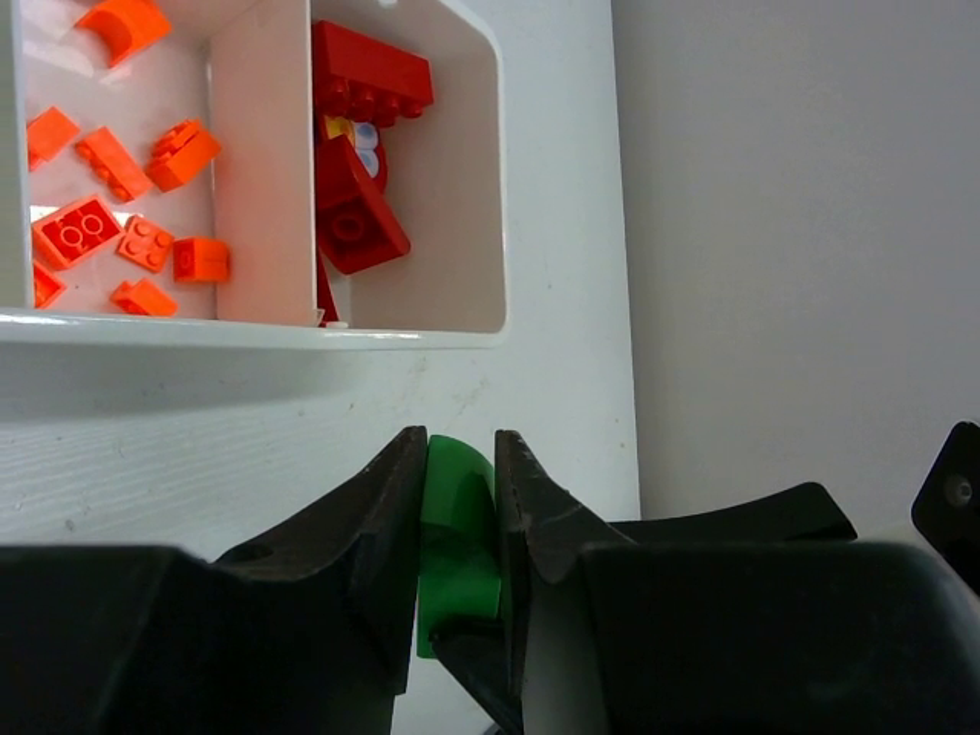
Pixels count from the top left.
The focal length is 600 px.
From where this photo was taken, how far away is the red lego near (369, 80) in m? Reply in plain English. Approximately 0.236m.
width of the red lego near (369, 80) in m? Reply in plain English. About 0.034m across.
